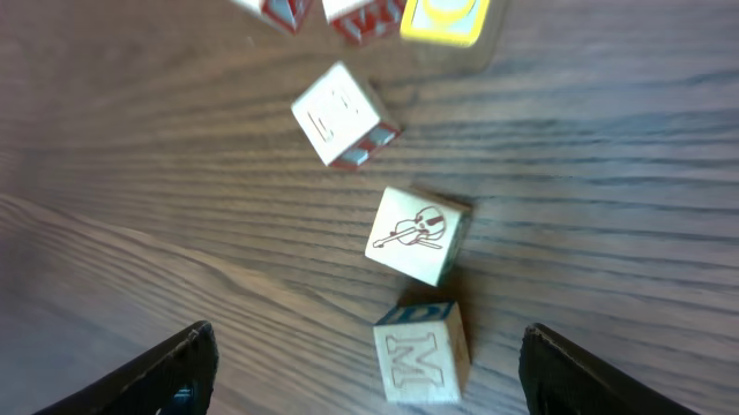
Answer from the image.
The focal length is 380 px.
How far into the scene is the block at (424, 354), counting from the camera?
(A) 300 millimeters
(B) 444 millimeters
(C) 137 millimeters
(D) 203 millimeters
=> C
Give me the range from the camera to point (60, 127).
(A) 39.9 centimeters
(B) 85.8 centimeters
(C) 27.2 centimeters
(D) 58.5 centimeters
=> C
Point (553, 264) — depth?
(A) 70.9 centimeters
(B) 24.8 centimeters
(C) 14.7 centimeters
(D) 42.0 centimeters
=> C
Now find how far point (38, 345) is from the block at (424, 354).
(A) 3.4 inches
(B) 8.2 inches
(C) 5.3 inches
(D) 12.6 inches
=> D
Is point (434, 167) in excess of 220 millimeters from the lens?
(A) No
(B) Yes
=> A
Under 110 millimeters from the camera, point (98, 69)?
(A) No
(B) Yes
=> A
